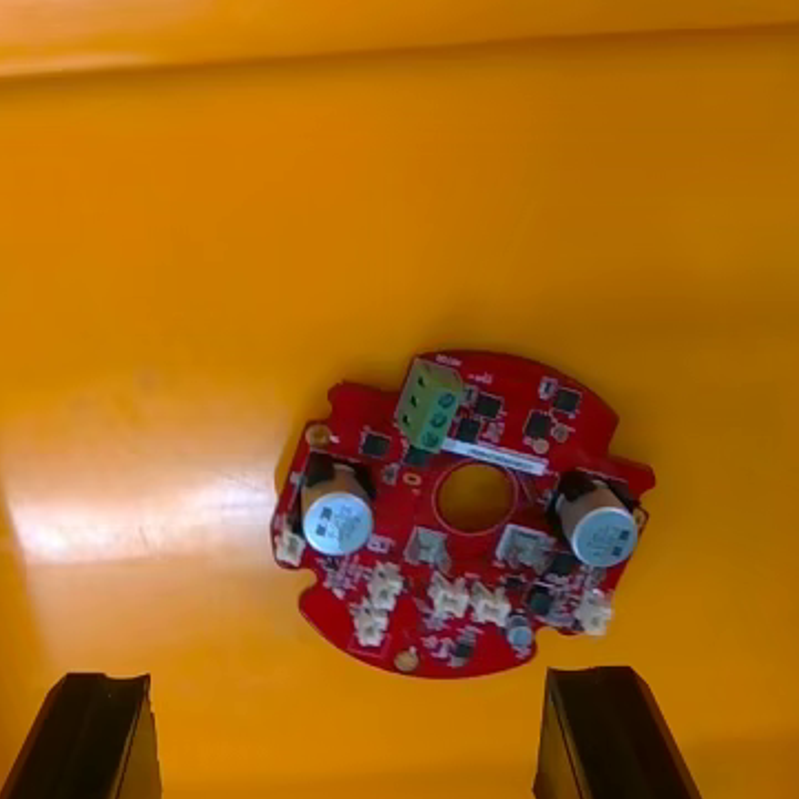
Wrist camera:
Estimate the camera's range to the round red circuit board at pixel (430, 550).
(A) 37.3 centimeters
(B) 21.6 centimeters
(B) 21.6 centimeters
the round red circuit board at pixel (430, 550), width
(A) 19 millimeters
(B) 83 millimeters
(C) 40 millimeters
(B) 83 millimeters
